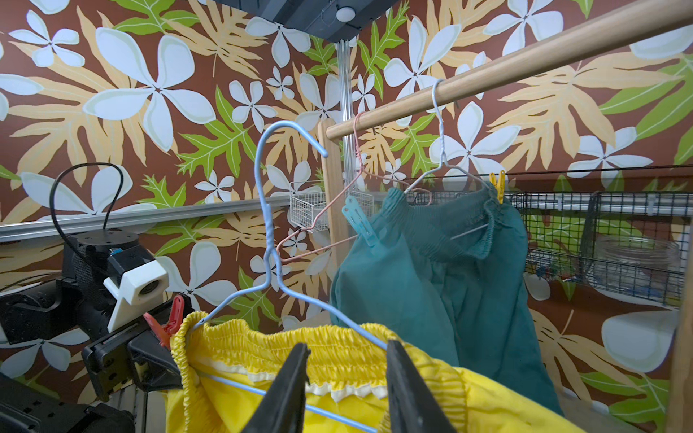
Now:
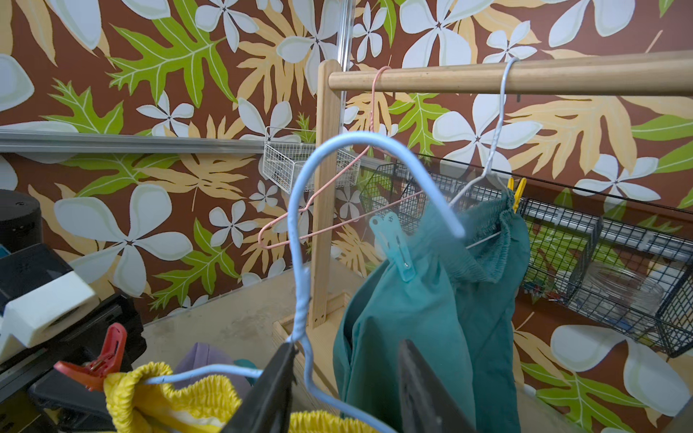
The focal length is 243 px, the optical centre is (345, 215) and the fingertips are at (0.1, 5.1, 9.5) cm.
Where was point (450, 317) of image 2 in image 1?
[408, 269]
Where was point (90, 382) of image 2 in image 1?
[162, 336]
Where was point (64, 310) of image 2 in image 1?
[151, 279]
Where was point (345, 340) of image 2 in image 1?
[333, 300]
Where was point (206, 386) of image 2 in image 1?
[230, 326]
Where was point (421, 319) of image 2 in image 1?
[382, 270]
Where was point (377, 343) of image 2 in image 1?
[354, 293]
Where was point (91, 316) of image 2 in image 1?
[165, 306]
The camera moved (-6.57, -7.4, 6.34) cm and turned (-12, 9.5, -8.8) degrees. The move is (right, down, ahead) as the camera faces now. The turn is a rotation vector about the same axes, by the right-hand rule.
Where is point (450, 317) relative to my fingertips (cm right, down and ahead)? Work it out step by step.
In image 1: (408, 269)
Lens distortion: small
Corrected for the turn = (408, 269) rotated by (12, -9.5, 8.8) degrees = (361, 222)
Disparity in y = 222 − 317 = -95 px
Pixels from centre = 222 − 215 = 7 px
Depth = (focal length × move down − pixels from centre × move ahead) ÷ disparity = (243 × (-7.4) − 7 × 6.34) ÷ (-95) = (-1798.2 − 44.38) ÷ (-95) = -1842.58 ÷ (-95) = 19.4 cm
Right of the camera ≈ 8.4 cm
Down from the camera ≈ 7.5 cm
From the fingertips = (right, down, depth) − fingertips = (8.4, 7.5, 19.4) − (0.1, 5.1, 9.5) = (8.3, 2.4, 9.9) cm
Would the fingertips close on that exact spot? no
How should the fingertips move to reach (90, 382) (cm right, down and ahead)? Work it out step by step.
In image 1: (162, 336)
Lens distortion: small
Corrected for the turn = (162, 336) rotated by (12, -9.5, 8.8) degrees = (92, 257)
Disparity in y = 257 − 382 = -125 px
Pixels from centre = 257 − 215 = 42 px
Depth = (focal length × move down − pixels from centre × move ahead) ÷ disparity = (243 × (-7.4) − 42 × 6.34) ÷ (-125) = (-1798.2 − 266.28) ÷ (-125) = -2064.48 ÷ (-125) = 16.5 cm
Right of the camera ≈ -17.3 cm
Down from the camera ≈ 10.5 cm
From the fingertips = (right, down, depth) − fingertips = (-17.3, 10.5, 16.5) − (0.1, 5.1, 9.5) = (-17.4, 5.4, 7.0) cm
Would the fingertips close on that exact spot? no
